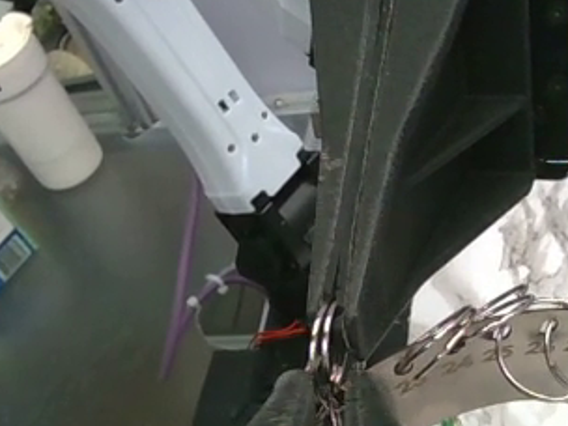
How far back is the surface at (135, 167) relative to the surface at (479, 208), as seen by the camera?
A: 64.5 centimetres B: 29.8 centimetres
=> A
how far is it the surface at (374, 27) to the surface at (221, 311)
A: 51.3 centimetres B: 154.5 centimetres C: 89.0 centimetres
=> A
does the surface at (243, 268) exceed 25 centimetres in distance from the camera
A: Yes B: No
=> A
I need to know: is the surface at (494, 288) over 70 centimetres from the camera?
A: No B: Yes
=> A
